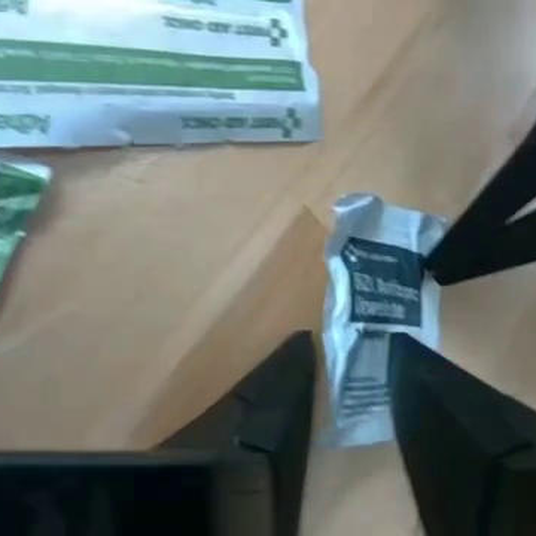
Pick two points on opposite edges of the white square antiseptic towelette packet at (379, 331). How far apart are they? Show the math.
True span ≈ 5.9 cm
Edges: (374, 443), (386, 202)
Apparent span = √((386 - 374)² + (443 - 202)²) = 241 px
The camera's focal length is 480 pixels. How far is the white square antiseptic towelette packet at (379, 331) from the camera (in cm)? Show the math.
Depth = focal length · true span / apparent span = 480 · 5.9 / 241 = 11.8 cm
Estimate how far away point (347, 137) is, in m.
0.115
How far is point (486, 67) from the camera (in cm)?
14.0
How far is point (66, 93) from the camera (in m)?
0.081
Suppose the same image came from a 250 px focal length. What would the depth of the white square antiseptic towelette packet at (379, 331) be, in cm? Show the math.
Depth = focal length · true span / apparent span = 250 · 5.9 / 241 = 6.1 cm
